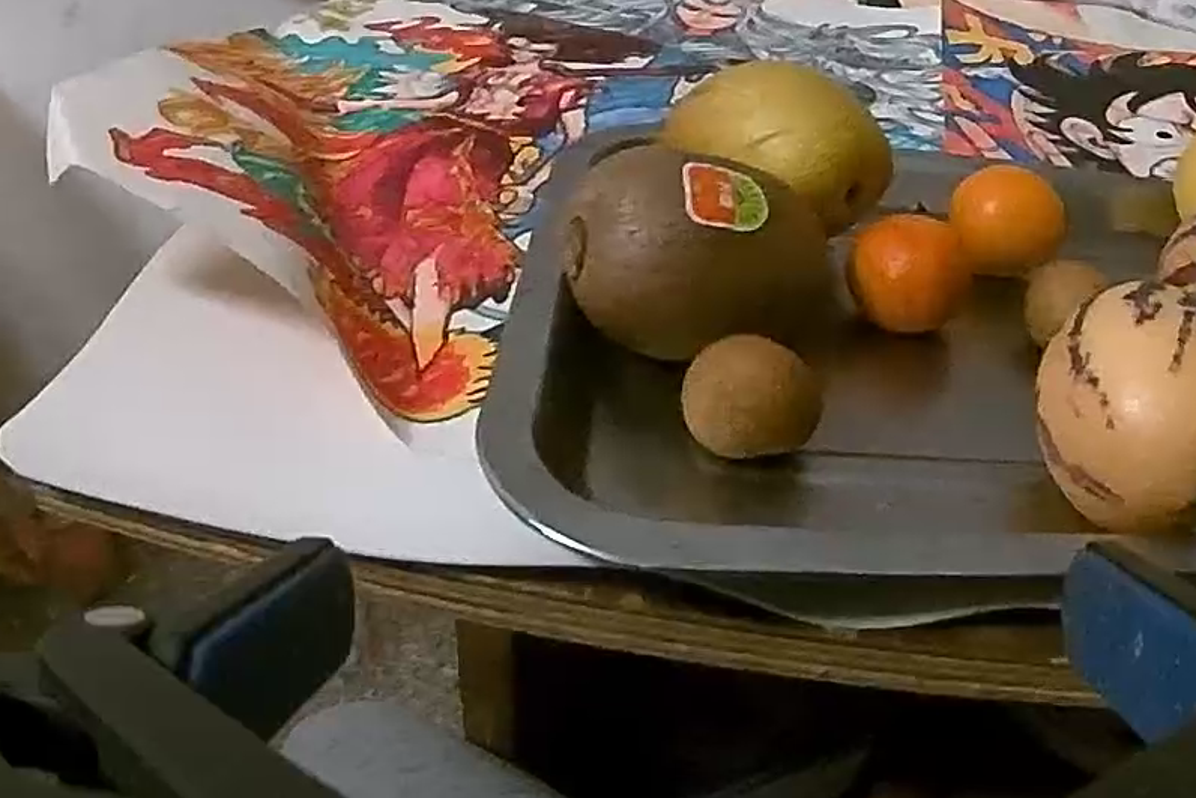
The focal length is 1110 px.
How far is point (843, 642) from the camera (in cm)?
21.4
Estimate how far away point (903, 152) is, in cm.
37.7
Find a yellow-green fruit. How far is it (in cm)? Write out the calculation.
Location: (782, 136)
Opposite edges: (699, 84), (887, 187)
Apparent span = √((887 - 699)² + (187 - 84)²) = 214 px
Real span ≈ 6.0 cm
Distance = focal length · real span / apparent span = 1110 · 6.0 / 214 = 31.1 cm
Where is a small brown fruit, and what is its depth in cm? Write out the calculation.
Location: (752, 395)
Opposite edges: (679, 398), (822, 398)
Apparent span = 822 - 679 = 143 px
Real span ≈ 3.0 cm
Distance = focal length · real span / apparent span = 1110 · 3.0 / 143 = 23.3 cm
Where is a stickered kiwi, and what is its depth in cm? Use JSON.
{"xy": [684, 253], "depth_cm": 24.9}
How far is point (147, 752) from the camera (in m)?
0.069
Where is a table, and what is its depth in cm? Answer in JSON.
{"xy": [849, 643], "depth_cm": 21.4}
